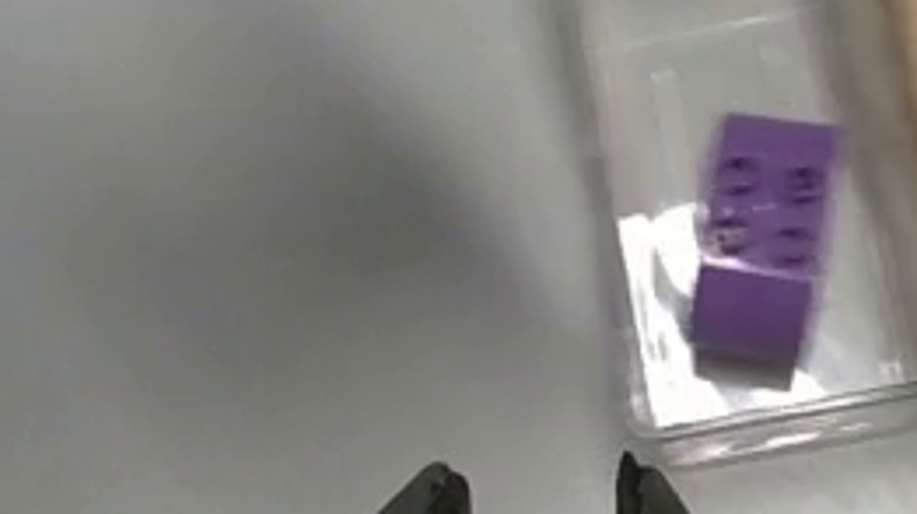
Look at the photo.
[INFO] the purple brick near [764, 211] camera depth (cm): 34.2
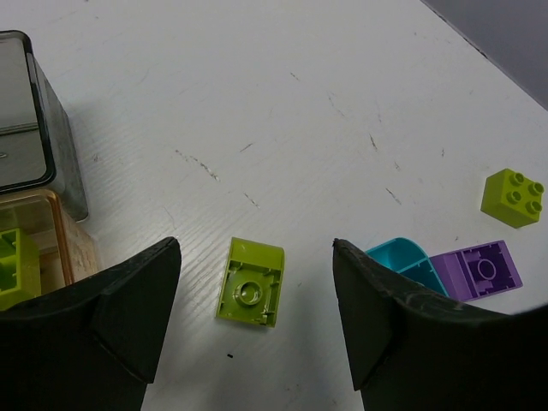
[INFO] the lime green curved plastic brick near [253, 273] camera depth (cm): 19.1
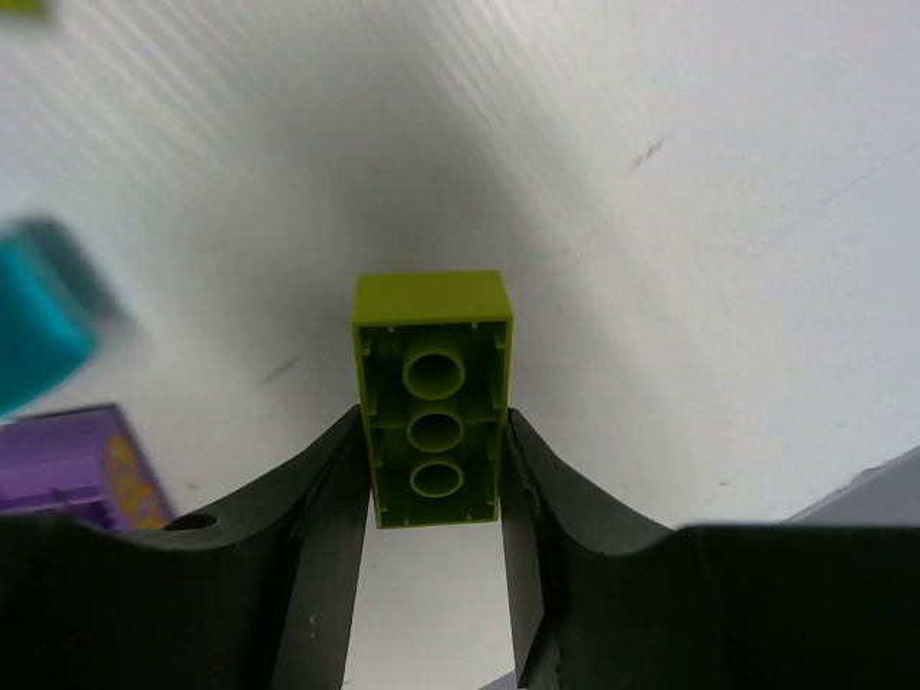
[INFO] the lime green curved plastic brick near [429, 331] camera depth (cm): 11.8
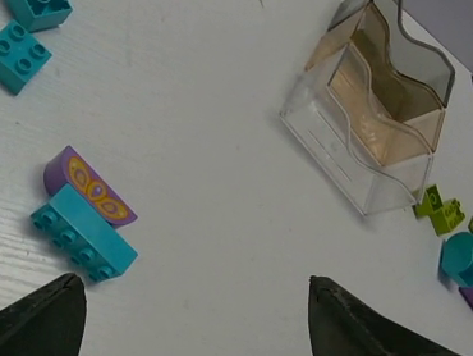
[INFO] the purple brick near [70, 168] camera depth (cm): 30.9
